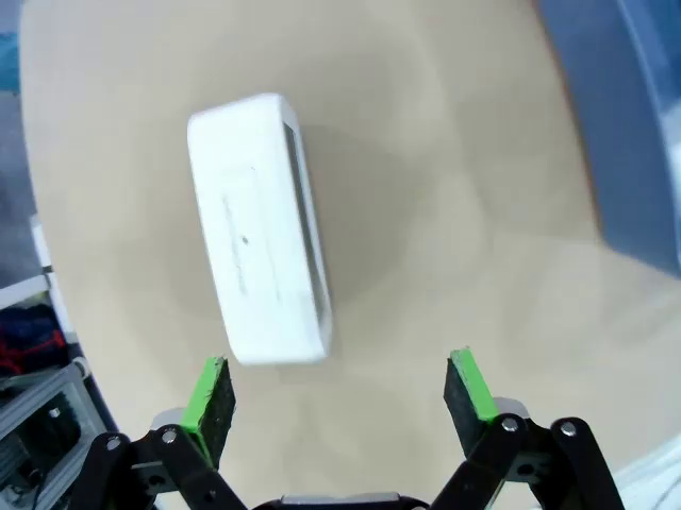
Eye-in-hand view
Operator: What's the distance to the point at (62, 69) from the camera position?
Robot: 8.8 inches
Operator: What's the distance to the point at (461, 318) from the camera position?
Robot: 10.0 inches
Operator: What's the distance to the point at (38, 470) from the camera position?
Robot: 34.9 inches
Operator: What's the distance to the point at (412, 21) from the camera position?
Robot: 8.6 inches
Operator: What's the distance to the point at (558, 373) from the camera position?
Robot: 10.3 inches
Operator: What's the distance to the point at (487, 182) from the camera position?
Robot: 9.4 inches
